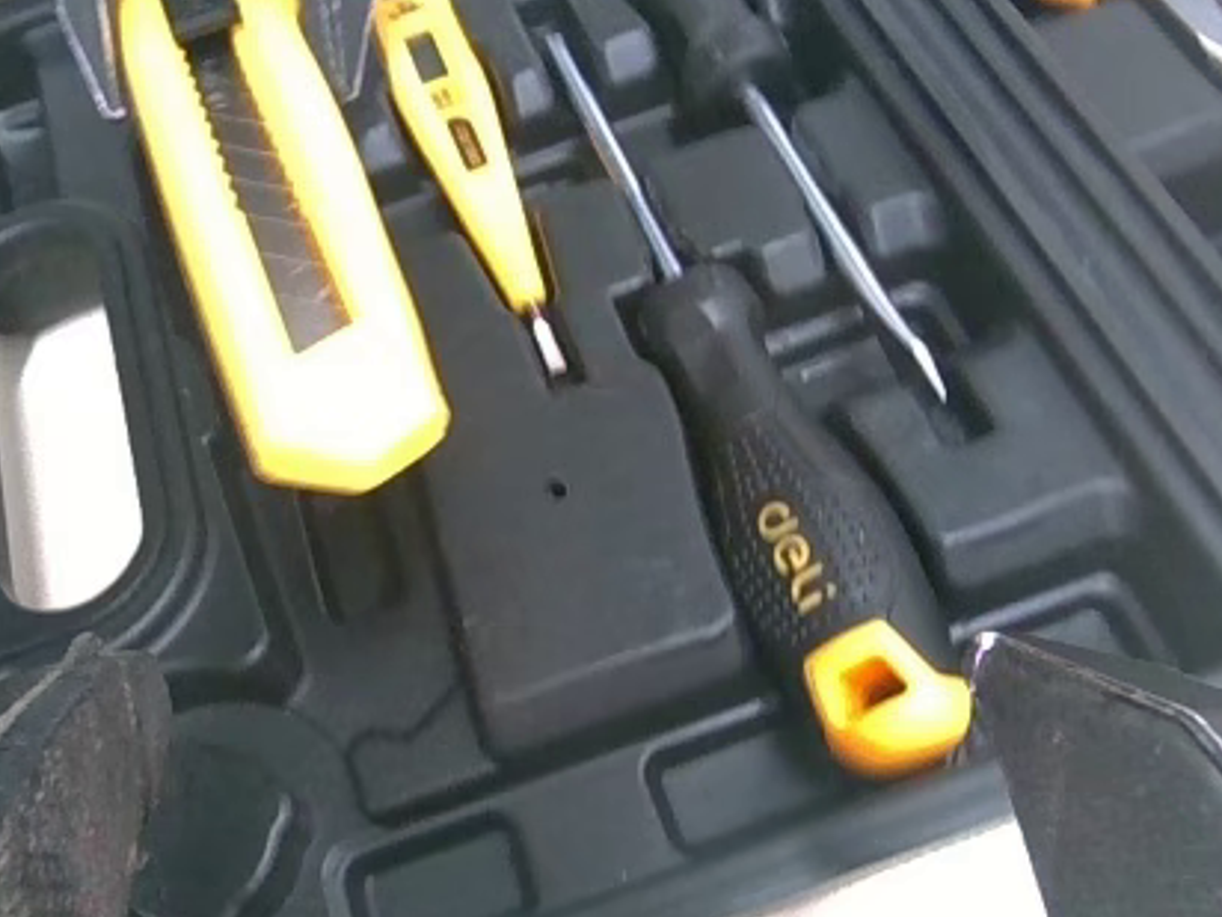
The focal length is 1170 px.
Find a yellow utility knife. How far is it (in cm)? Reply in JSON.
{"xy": [306, 316], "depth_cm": 15.4}
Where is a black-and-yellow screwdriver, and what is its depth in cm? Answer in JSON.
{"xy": [823, 562], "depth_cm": 16.2}
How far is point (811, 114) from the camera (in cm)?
20.4
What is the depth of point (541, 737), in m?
0.169
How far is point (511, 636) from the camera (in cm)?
17.2
